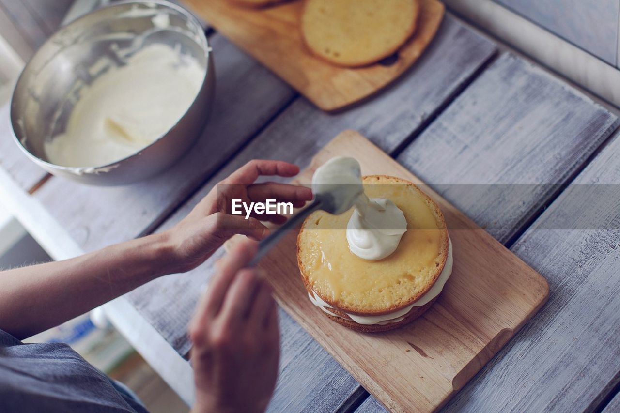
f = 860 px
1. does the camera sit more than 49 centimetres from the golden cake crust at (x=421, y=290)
yep
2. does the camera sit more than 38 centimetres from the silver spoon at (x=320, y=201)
yep
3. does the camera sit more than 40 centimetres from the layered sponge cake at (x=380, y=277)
yep
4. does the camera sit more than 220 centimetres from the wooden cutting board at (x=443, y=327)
nope
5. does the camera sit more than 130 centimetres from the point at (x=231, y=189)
nope
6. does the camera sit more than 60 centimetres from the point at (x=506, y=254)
yep
